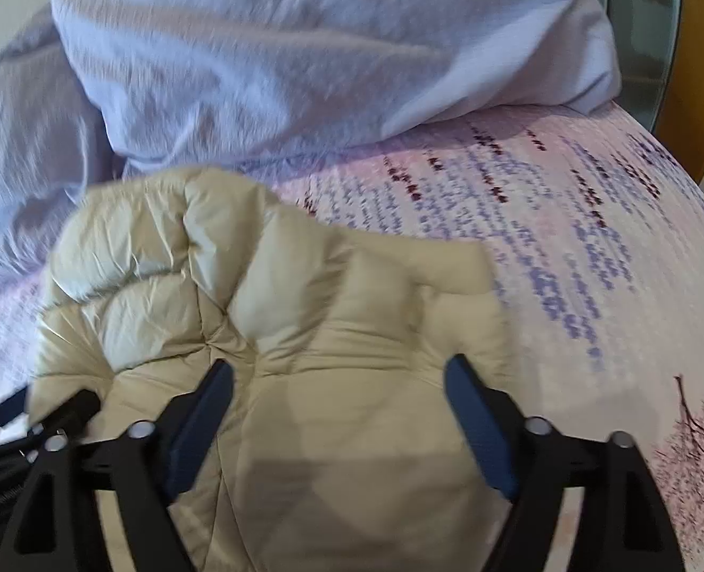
which one is more distant the surface at (x=377, y=102) or the surface at (x=116, y=455)
=> surface at (x=377, y=102)
Find the distance between the surface at (x=148, y=405) and the camera. (in centimeters) Digits only.
=> 12.6
The surface at (x=296, y=179) nearer to the lens than the surface at (x=347, y=82)?
=> no
How far is the surface at (x=563, y=298) from where the picture was taken in centimeters? Digits only.
=> 18.2
